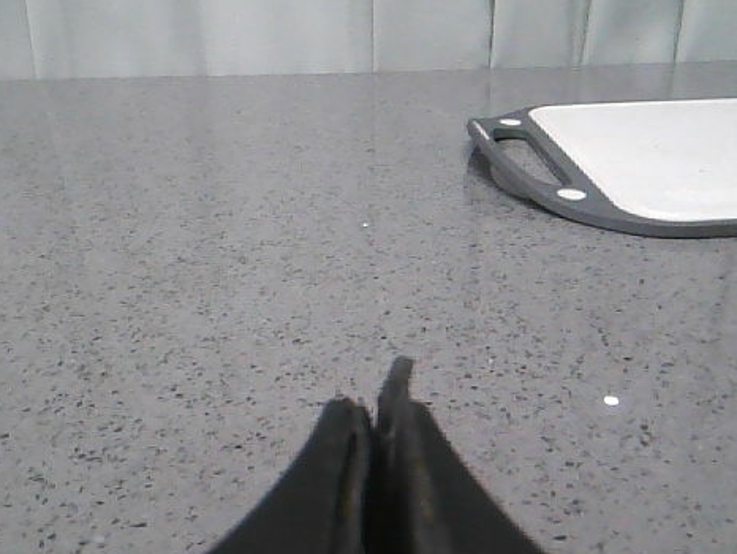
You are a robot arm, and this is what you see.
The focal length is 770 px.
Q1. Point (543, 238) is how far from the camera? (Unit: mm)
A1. 380 millimetres

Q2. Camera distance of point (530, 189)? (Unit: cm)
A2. 41.5 centimetres

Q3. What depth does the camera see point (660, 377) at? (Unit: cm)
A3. 26.8 centimetres

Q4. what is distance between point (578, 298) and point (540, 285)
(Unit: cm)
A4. 1.8 centimetres

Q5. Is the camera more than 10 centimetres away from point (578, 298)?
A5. Yes

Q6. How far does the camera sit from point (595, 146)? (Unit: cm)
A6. 49.5 centimetres

